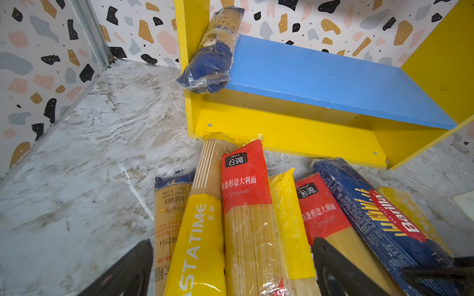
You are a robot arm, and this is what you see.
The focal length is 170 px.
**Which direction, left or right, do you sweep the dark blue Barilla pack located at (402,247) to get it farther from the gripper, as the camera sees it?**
right

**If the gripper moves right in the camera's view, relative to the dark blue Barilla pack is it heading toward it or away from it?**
toward it

